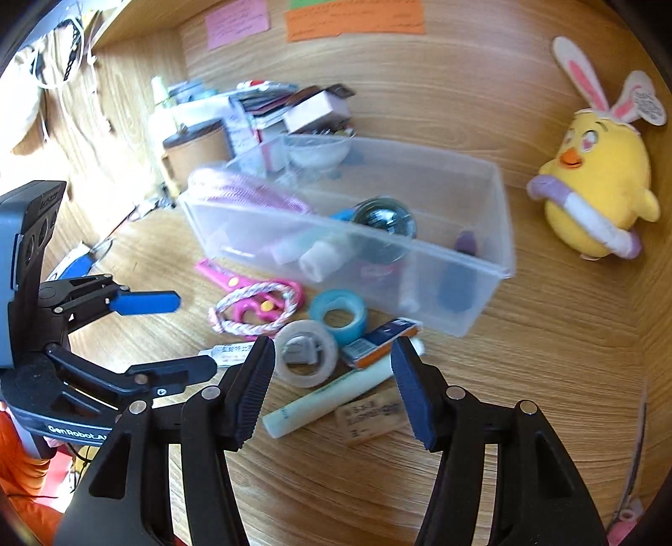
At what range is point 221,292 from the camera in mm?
219

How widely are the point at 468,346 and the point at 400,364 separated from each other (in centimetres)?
9.0

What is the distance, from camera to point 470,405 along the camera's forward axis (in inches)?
2.60

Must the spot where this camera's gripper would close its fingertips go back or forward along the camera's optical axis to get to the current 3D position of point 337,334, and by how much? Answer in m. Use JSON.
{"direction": "forward", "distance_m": 0.033}

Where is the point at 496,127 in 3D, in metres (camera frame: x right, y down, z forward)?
(0.230, -0.209, 0.260)

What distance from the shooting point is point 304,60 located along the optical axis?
0.976 feet

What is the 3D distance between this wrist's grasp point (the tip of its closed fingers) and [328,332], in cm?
1.9

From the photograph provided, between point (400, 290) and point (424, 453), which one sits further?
point (400, 290)

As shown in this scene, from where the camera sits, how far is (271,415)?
5.15 inches

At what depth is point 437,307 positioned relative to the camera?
155mm

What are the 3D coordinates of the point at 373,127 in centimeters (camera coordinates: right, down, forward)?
(6.5, -23.1, 34.5)

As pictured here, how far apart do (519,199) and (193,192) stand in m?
0.395

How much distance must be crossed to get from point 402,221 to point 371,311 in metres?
0.072

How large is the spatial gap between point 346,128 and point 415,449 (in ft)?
1.215

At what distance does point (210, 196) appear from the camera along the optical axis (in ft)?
0.558

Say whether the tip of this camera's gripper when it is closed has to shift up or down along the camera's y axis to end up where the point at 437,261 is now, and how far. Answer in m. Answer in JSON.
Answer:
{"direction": "up", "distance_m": 0.045}

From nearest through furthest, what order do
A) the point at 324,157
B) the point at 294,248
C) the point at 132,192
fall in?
the point at 294,248 → the point at 324,157 → the point at 132,192

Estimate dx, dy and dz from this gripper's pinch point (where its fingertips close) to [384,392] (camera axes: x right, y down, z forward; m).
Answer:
(0.030, 0.030, 0.009)

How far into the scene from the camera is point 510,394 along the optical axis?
130 mm

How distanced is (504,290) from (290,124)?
0.331 m

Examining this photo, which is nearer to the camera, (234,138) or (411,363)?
(411,363)

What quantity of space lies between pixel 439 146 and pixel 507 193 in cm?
12.3

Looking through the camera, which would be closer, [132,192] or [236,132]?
[236,132]

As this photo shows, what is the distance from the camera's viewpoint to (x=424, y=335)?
0.172m

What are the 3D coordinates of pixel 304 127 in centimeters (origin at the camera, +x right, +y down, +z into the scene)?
(-3.7, -21.0, 31.4)

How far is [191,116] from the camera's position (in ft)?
0.956

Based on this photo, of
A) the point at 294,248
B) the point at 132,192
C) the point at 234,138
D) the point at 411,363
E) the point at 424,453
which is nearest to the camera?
the point at 411,363
